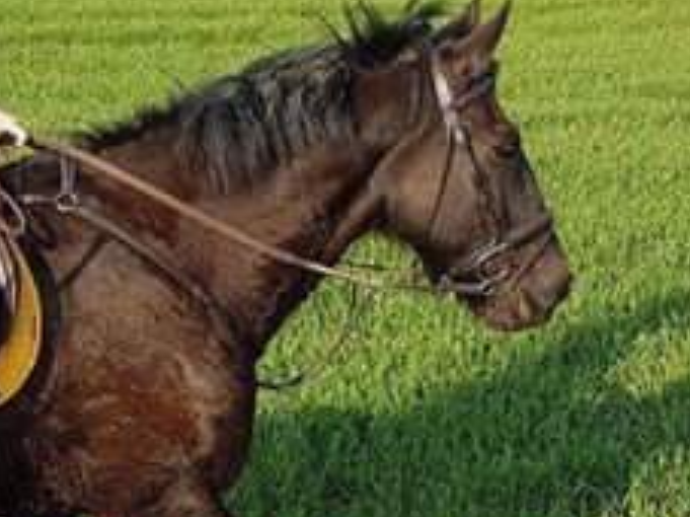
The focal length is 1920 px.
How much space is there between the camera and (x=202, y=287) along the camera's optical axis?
5.26 meters

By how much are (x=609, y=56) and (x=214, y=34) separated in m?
5.10

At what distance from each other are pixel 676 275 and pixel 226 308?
6.83 meters

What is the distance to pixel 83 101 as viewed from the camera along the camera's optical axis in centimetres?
1910

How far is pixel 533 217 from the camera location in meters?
5.29

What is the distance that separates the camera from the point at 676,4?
2837 centimetres

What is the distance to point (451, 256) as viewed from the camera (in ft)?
17.5

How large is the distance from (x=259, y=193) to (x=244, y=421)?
24.7 inches

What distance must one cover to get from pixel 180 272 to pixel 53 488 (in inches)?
27.0

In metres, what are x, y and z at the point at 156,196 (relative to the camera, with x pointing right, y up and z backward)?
(-0.51, 0.17, -5.23)

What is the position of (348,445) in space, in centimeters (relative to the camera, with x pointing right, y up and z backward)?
(1, -80, -824)

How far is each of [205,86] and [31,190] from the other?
57 centimetres

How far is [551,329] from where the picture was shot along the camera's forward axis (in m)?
10.3

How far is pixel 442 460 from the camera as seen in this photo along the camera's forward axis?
804 cm

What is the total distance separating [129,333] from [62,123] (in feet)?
42.1

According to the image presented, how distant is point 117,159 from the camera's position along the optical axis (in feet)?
17.7

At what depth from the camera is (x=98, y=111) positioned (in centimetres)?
1863

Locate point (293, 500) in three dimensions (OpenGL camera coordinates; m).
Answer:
(-0.20, -0.95, -7.57)
